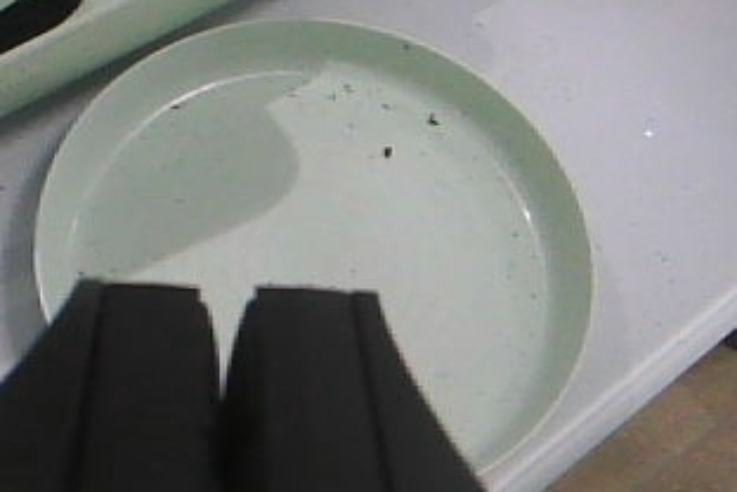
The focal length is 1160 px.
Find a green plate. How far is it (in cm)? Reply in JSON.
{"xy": [270, 152], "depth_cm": 42.1}
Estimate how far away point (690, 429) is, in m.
1.17
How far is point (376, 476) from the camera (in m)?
0.09
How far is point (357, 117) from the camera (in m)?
0.43
